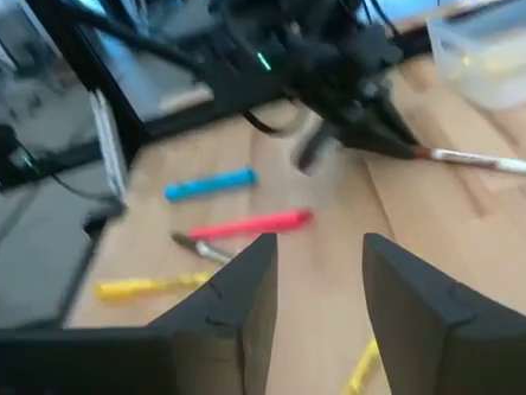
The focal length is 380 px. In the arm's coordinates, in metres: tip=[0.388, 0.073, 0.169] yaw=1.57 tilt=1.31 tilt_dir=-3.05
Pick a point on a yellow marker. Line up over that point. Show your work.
Yellow marker: pixel (115, 290)
Where the gripper would land: below the image
Offset right in the image ≈ -0.245 m
Offset up in the image ≈ 0.166 m
Image right, in the arm's axes = (cos(yaw), sin(yaw)) = (cos(1.57), sin(1.57)) = (0.001, 1.000)
Image up, in the arm's axes = (-sin(yaw), cos(yaw)) = (-1.000, 0.001)
Move = offset right × image right + offset up × image up = -0.245 × (0.001, 1.000) + 0.166 × (-1.000, 0.001) = (-0.166, -0.245) m
New position = tip + move = (0.388, 0.073) + (-0.166, -0.245) = (0.222, -0.172) m
Distance to move = √((-0.166)² + (-0.245)²) = 0.296 m
Lined up before the move (within 0.02 m)? 0.296 ≥ 0.02, so no
